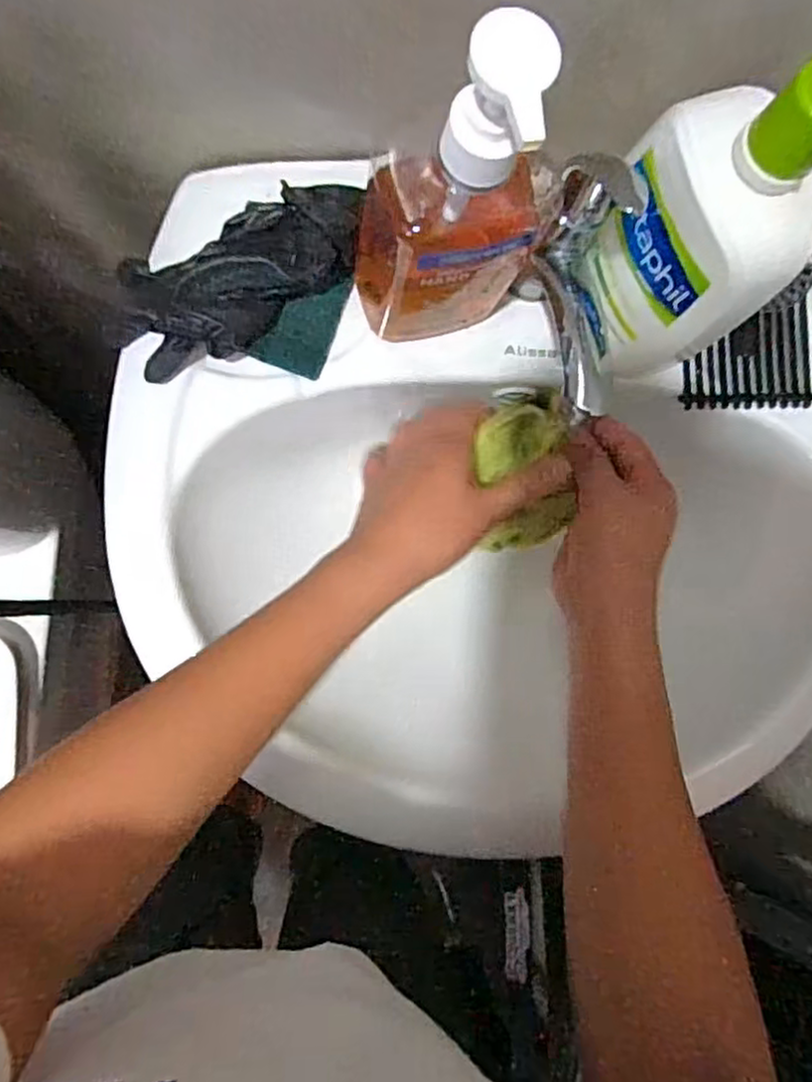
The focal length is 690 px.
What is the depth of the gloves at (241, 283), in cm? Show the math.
Edges: (118, 278), (353, 278)
Physical span ≈ 13.0 cm
Apparent span = 353 − 118 = 235 px
Distance = focal length × physical span ÷ apparent span = 690 × 13.0 ÷ 235 = 38.2 cm
